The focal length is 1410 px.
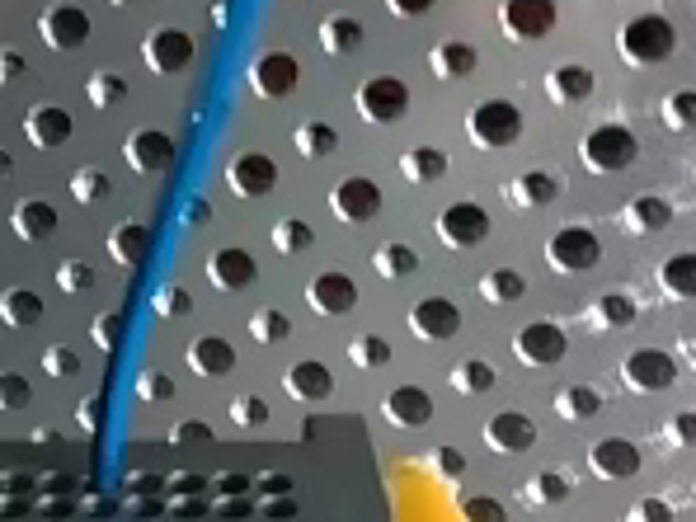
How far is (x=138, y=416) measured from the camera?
29.2 centimetres

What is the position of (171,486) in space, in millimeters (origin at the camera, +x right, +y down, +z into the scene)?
(-15, 19, 119)

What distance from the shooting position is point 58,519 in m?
0.114

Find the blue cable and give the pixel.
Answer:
[228,68]

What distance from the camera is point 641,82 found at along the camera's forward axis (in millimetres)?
257

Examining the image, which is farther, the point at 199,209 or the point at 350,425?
the point at 199,209

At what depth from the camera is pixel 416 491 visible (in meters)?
0.131

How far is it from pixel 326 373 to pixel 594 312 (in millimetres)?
52

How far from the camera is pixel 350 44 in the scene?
26.1 centimetres

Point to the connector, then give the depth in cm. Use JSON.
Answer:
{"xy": [148, 510], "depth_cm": 11.7}

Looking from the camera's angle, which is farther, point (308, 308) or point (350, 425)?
point (308, 308)

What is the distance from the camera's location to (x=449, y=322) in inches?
11.03

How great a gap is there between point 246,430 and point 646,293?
0.082 metres

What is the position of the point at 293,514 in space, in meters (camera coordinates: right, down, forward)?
(-0.004, 0.021, 0.118)

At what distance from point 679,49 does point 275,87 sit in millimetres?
70

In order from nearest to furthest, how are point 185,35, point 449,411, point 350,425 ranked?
1. point 350,425
2. point 185,35
3. point 449,411

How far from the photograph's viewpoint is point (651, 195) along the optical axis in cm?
26.6

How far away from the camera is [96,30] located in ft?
0.852

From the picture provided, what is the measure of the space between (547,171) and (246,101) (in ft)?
0.183
